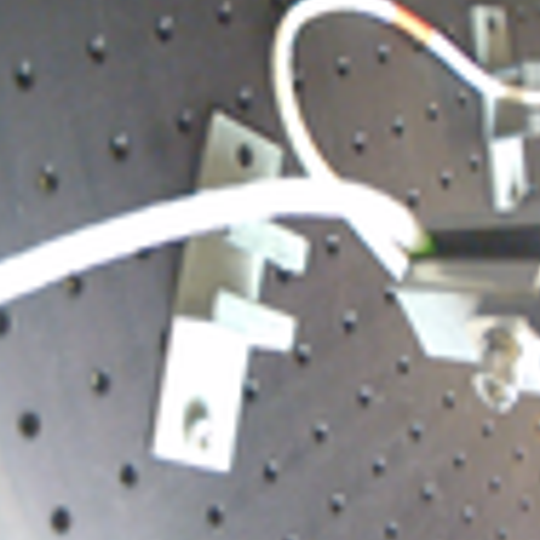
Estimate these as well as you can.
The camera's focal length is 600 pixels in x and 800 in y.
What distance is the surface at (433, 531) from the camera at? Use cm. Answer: 26.6 centimeters
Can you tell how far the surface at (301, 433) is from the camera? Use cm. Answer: 22.3 centimeters
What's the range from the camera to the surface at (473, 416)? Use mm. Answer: 283 millimeters
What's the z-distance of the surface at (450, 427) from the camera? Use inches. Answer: 10.7 inches
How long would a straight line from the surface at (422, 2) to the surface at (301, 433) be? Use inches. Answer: 6.3 inches
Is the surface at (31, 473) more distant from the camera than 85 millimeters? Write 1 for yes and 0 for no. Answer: 1
